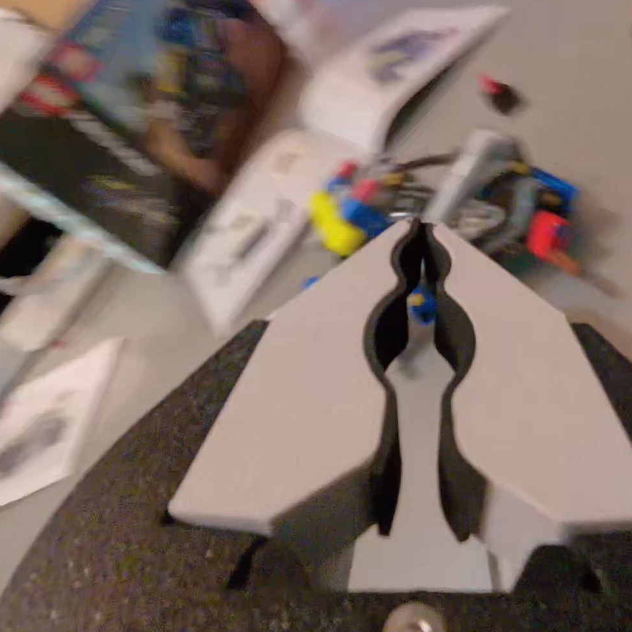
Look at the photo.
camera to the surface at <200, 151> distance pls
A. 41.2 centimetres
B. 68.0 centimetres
A
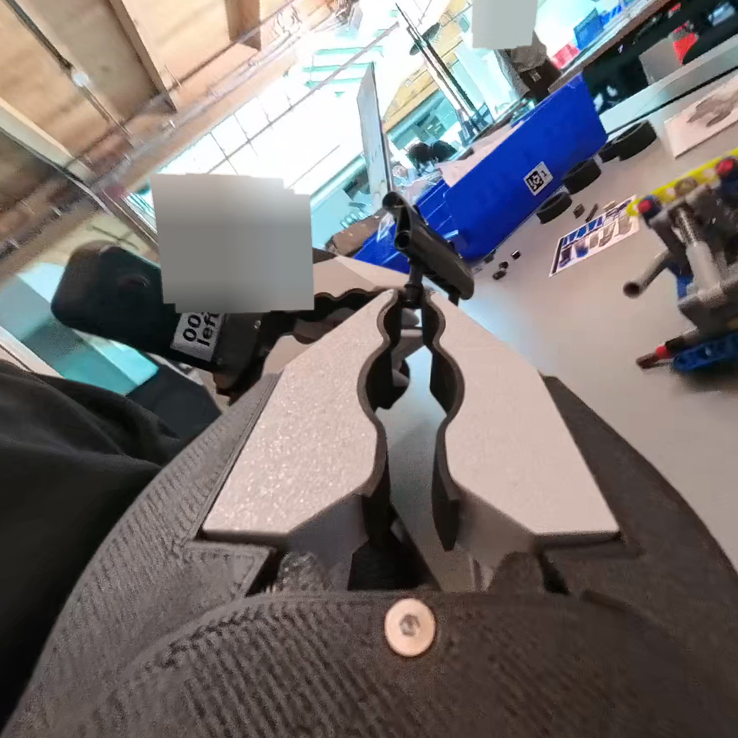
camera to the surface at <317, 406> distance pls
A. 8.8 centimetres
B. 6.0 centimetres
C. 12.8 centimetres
A
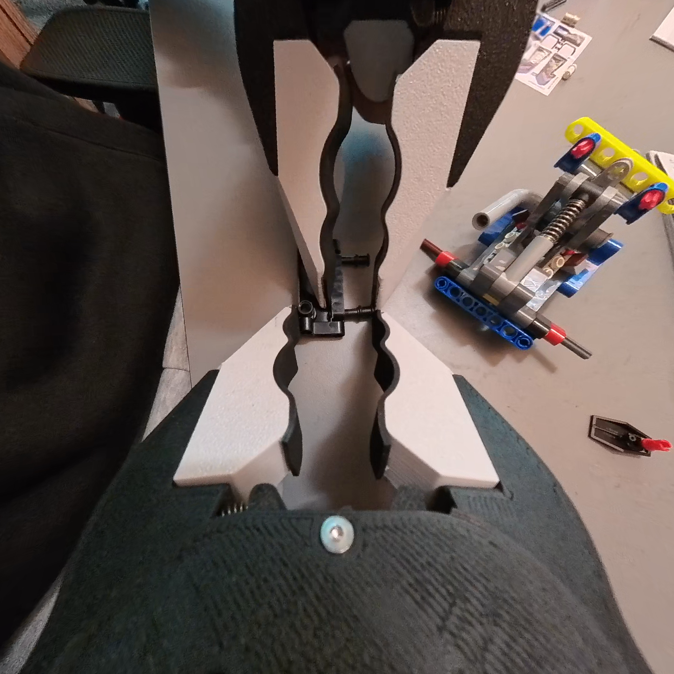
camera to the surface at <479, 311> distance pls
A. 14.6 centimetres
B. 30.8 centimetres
A
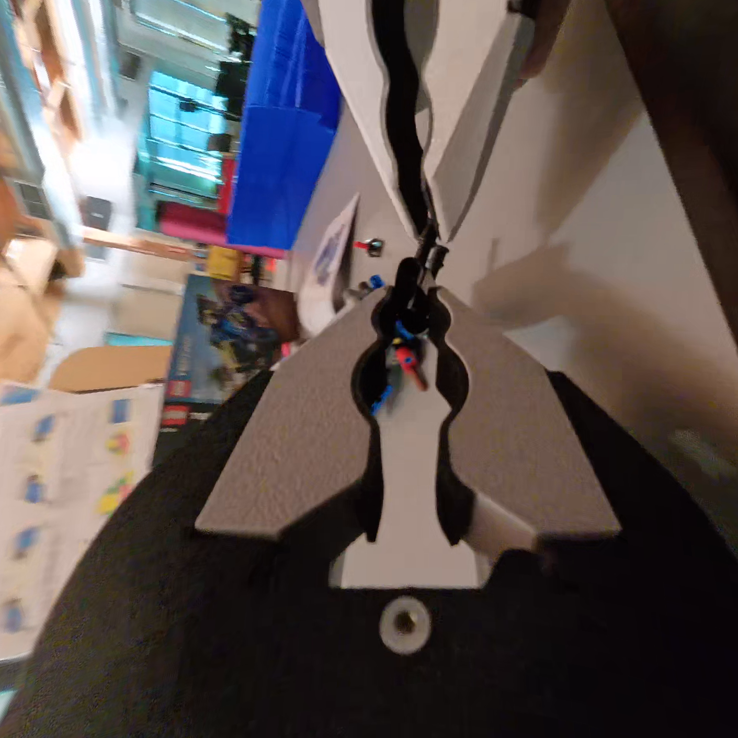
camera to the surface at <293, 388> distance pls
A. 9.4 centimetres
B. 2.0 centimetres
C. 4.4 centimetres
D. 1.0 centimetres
A
